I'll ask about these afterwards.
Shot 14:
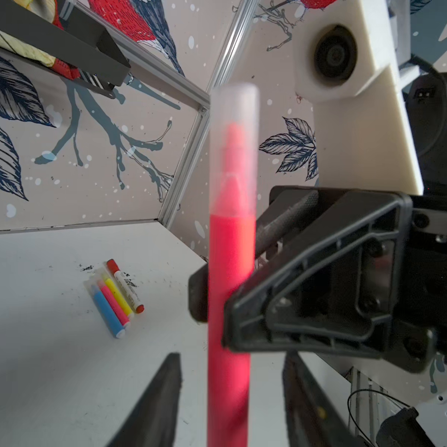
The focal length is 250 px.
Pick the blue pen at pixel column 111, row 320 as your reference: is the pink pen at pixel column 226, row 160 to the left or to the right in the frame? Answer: right
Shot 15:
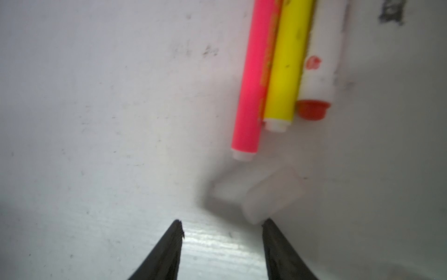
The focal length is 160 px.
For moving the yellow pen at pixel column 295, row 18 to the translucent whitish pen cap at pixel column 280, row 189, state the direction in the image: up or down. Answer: down
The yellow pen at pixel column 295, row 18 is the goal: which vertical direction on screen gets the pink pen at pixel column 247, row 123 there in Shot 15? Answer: up
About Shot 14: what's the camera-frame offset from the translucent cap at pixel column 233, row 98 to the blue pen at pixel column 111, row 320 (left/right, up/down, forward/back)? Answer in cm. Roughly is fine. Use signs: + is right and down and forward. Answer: -20, 20, 36
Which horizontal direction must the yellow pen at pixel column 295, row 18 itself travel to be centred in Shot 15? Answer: left
